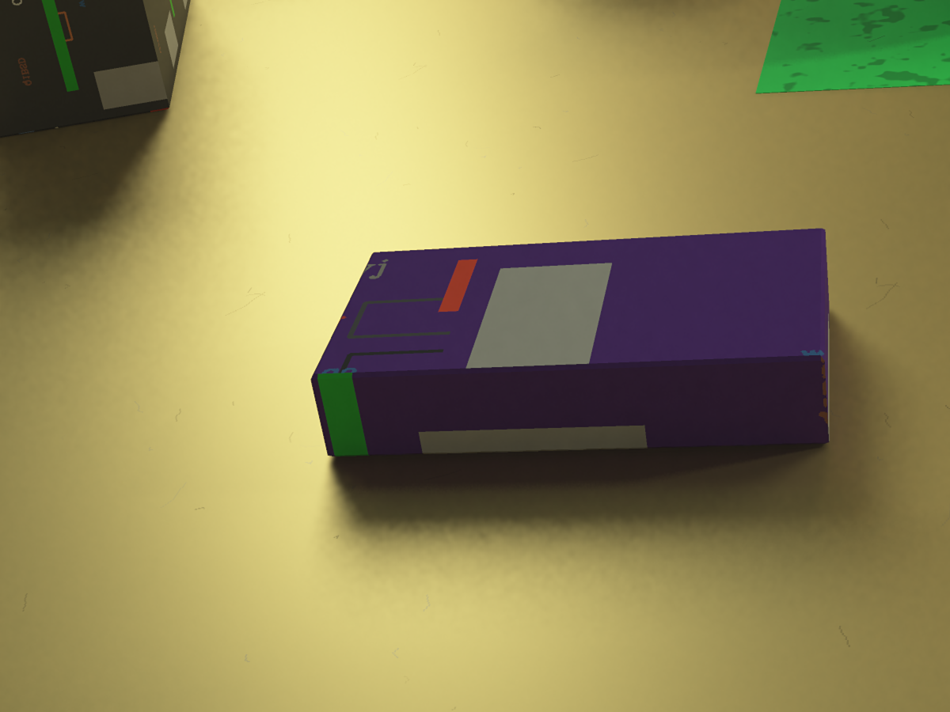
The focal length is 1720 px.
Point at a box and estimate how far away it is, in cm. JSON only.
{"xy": [583, 346], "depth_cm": 34.7}
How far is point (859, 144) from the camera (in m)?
0.461
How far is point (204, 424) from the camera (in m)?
0.383
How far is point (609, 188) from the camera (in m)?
0.460
